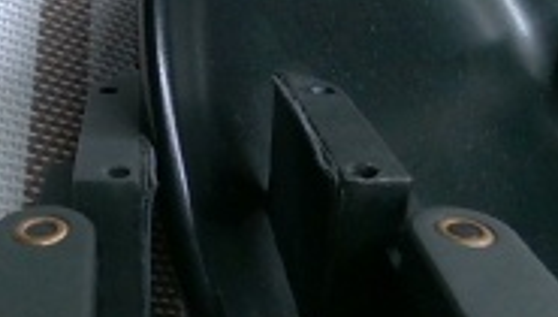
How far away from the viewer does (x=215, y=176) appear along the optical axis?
9.2 centimetres

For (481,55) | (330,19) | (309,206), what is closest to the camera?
(309,206)

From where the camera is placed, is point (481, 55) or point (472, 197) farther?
point (481, 55)

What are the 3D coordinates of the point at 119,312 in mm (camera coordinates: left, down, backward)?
(18, 18, -75)

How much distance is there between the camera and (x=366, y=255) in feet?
0.262

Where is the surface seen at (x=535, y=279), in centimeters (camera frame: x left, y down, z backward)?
(-2.4, 1.1, -6.9)

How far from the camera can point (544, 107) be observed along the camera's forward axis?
234 mm

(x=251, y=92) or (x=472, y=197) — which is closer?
(x=251, y=92)

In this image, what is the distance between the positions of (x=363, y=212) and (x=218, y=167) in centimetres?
2.5

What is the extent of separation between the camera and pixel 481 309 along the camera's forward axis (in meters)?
0.064

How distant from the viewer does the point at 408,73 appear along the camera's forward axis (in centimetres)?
19.8

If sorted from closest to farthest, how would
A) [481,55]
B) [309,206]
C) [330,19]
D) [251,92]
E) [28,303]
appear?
[28,303]
[309,206]
[251,92]
[330,19]
[481,55]

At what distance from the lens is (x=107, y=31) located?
0.130 m

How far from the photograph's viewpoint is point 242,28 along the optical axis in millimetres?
135

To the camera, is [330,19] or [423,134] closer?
[330,19]

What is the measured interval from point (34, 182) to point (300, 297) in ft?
0.164

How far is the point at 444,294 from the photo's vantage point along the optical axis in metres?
0.066

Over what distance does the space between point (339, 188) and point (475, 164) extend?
14.1 cm

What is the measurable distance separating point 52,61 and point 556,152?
0.575 feet

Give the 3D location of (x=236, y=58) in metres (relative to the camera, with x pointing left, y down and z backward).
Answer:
(0.008, -0.019, -0.125)

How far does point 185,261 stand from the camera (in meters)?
0.080

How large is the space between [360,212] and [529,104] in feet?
0.562

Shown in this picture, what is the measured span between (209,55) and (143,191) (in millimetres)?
40
